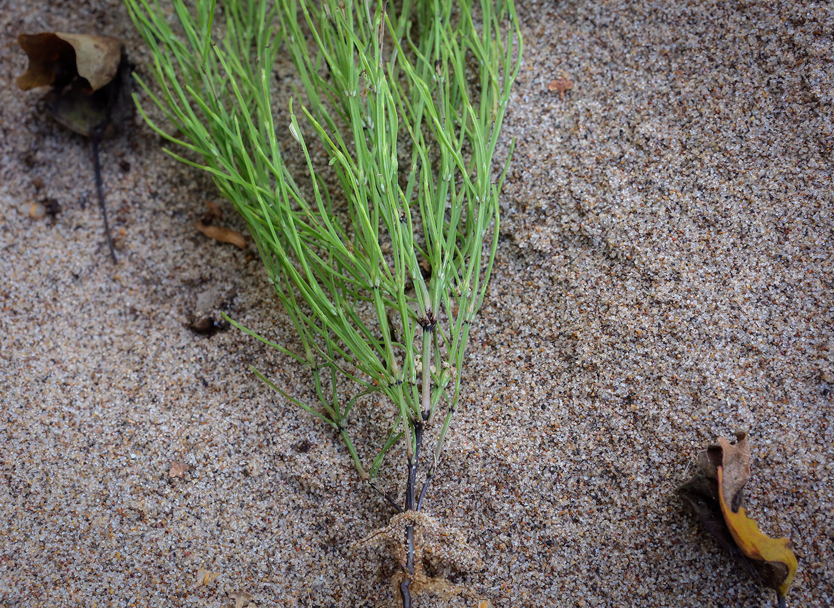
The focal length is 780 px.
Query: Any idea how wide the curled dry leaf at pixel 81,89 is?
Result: The span of the curled dry leaf at pixel 81,89 from edge to edge is 1.0 inches.
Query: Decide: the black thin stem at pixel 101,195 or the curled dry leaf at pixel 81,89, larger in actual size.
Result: Measured along its longest side, the larger of the black thin stem at pixel 101,195 and the curled dry leaf at pixel 81,89 is the curled dry leaf.
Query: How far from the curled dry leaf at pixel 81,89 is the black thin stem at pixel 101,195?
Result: The black thin stem at pixel 101,195 and the curled dry leaf at pixel 81,89 sit about 1.1 inches from each other.
